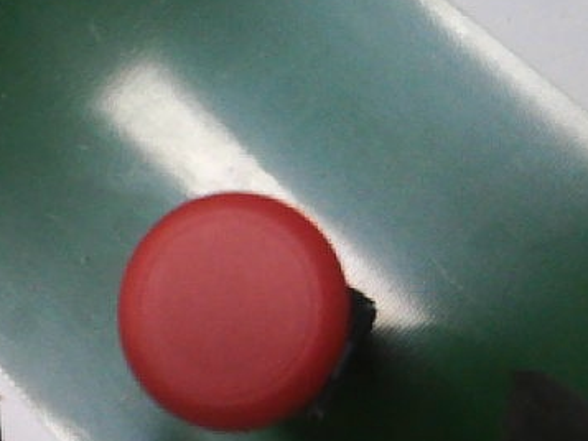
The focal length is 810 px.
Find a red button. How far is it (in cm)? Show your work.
Position in the image: (236, 300)
Edge pixels: (234, 193), (234, 428)
Size in the image = 428 − 193 = 235 px
Actual size ≈ 3.9 cm
Distance from the camera = focal length × actual size / size in the image = 810 × 3.9 / 235 = 13.4 cm
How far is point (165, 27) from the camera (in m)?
0.218
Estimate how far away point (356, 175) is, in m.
0.200
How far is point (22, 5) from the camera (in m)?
0.228
